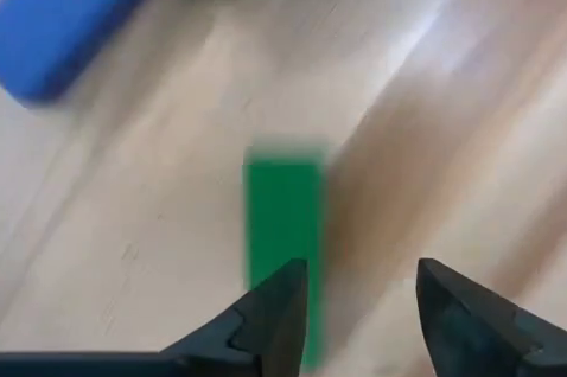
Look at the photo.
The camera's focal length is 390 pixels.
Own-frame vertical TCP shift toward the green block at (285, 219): up
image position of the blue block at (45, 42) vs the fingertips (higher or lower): higher
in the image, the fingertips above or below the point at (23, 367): above
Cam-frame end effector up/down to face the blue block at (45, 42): up
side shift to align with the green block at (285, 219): 1 inch to the left
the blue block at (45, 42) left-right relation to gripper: left
